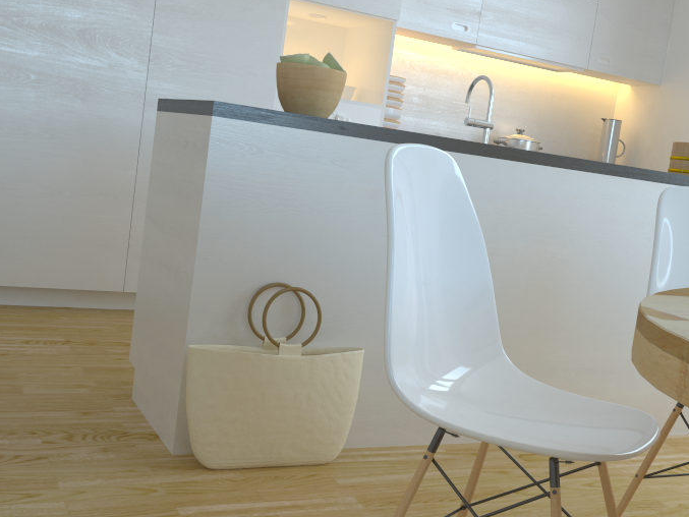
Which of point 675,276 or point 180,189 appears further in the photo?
point 180,189

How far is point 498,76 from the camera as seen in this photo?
549 centimetres

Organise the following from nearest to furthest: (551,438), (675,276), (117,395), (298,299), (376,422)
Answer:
(551,438), (675,276), (298,299), (376,422), (117,395)

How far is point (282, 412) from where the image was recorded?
2.41 m

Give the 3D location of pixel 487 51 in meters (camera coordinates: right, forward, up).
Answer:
(0.82, 5.10, 1.18)

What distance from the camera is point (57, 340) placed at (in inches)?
139

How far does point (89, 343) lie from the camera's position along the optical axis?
3548mm

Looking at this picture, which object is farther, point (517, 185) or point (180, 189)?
point (517, 185)

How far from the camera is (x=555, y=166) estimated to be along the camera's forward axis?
2838mm

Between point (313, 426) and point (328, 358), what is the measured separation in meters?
0.19

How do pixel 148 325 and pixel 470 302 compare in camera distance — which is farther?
pixel 148 325

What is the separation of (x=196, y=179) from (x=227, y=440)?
69 centimetres

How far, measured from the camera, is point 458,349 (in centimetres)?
169

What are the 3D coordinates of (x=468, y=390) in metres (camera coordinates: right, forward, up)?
(0.23, 1.65, -0.24)

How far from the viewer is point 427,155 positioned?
165 cm

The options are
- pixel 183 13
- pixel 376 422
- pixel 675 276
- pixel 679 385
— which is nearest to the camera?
pixel 679 385

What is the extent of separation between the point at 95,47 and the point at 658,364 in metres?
3.43

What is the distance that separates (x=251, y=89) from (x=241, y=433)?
2252 mm

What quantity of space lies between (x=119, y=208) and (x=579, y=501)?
2.48 m

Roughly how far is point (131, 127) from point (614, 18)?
2.98m

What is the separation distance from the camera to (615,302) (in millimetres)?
3040

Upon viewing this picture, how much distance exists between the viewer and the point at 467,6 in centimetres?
488

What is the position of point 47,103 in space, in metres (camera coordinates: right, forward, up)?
(-1.25, 3.89, 0.66)
